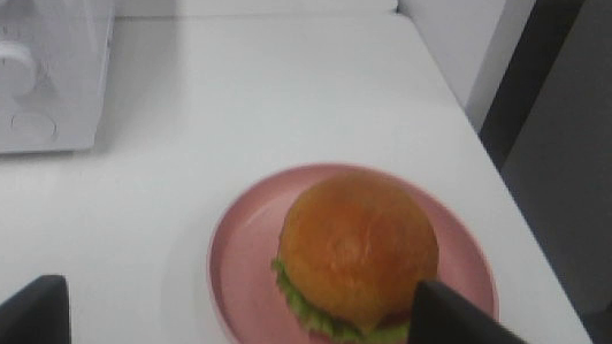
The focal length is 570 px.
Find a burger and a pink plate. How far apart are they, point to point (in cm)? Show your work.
Burger: pixel (359, 252), depth ≈ 32.5 cm
Pink plate: pixel (244, 260), depth ≈ 42.6 cm
Difference across the image ≈ 6.8 cm
Depth difference = 42.6 - 32.5 = 10.1 cm
Distance = √(difference across the image² + depth difference²) = √(6.8² + 10.1²) = 12.2 cm
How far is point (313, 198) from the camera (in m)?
0.357
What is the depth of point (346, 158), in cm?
52.5
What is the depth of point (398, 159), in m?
0.524
